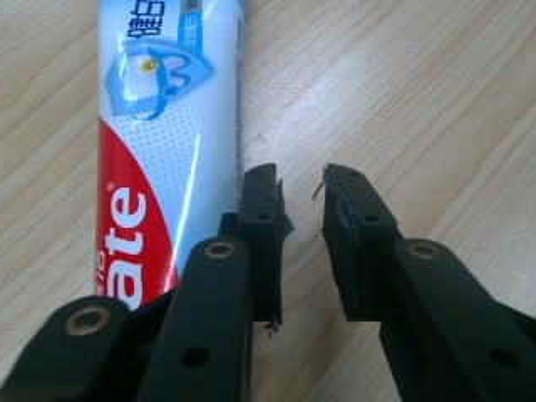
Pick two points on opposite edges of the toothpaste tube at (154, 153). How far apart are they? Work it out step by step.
True size ≈ 3.9 cm
Edges: (100, 153), (235, 154)
Size in the image = √((235 - 100)² + (154 - 153)²) = 135 px
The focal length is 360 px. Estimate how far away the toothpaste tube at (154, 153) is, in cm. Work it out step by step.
Depth = focal length × true size / size in the image = 360 × 3.9 / 135 = 10.4 cm
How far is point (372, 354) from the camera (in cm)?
11.3
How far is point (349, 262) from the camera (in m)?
0.083
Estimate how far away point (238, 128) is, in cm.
11.8
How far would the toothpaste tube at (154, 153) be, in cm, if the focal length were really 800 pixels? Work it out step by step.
Depth = focal length × true size / size in the image = 800 × 3.9 / 135 = 23.1 cm
